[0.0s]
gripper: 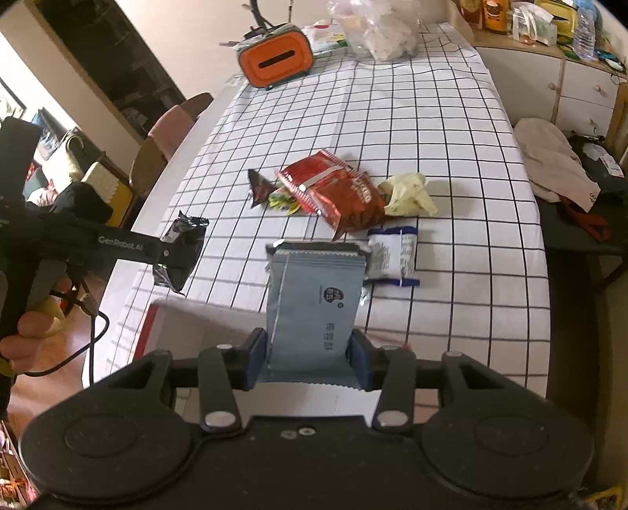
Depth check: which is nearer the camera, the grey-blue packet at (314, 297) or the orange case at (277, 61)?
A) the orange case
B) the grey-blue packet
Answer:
B
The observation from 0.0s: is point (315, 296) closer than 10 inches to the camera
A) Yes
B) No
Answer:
A
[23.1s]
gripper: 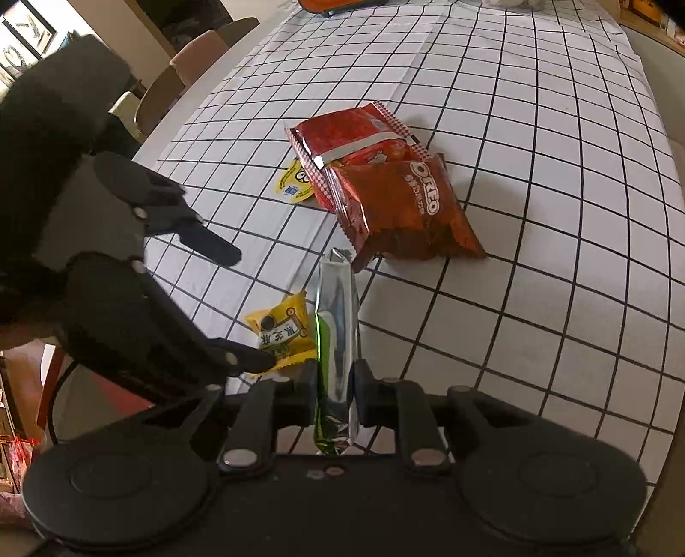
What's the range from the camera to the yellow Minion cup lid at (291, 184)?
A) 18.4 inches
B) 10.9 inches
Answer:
B
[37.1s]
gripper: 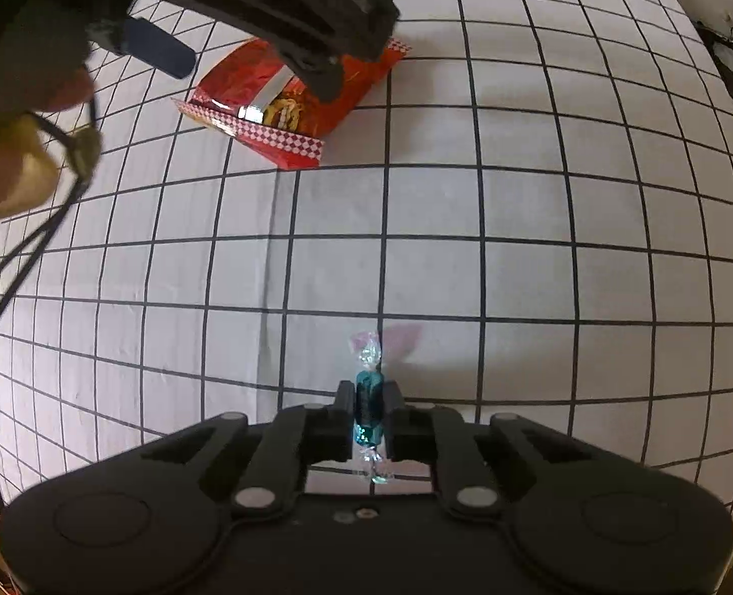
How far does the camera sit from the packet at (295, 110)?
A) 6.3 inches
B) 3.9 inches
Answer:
A
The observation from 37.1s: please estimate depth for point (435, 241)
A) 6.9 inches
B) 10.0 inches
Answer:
A
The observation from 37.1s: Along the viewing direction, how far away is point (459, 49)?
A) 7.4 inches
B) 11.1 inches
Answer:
A
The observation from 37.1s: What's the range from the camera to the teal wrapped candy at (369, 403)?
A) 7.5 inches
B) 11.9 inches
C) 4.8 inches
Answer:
C
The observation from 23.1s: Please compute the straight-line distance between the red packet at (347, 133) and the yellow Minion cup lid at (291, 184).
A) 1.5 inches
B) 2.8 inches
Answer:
B
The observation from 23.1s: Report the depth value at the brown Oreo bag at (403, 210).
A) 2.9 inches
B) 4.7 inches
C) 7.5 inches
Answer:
C
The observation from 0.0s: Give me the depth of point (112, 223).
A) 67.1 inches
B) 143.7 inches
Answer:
A
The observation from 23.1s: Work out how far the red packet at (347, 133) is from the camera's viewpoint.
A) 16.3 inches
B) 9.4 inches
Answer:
B
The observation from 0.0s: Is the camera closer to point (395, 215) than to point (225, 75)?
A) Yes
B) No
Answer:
A
